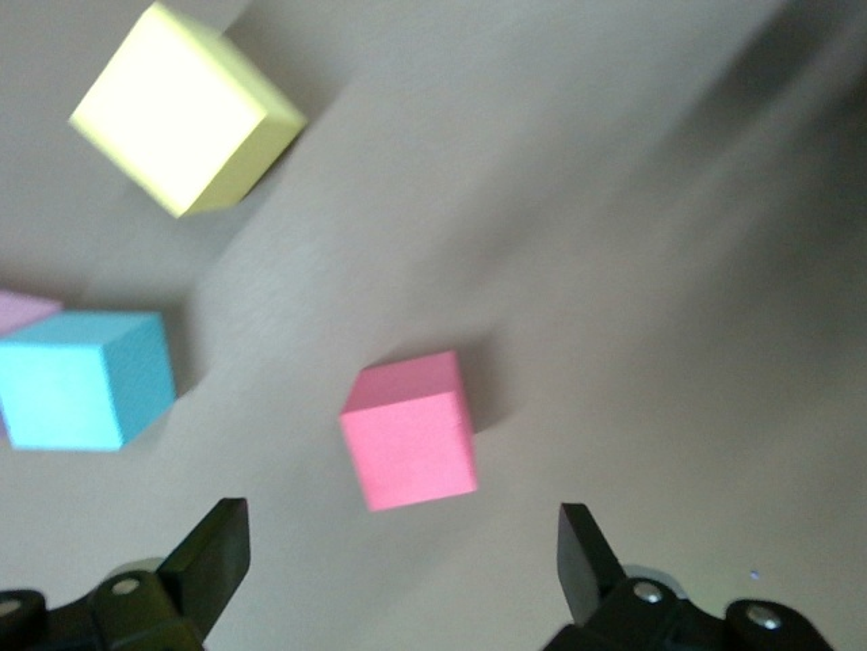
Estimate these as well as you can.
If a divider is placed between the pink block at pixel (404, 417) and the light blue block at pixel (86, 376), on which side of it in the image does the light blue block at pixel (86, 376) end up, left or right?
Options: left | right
left
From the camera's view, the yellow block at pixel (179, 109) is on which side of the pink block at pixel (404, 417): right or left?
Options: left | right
left
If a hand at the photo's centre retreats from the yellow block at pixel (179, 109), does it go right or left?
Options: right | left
right
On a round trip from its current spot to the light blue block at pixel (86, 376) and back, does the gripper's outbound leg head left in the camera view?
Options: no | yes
yes
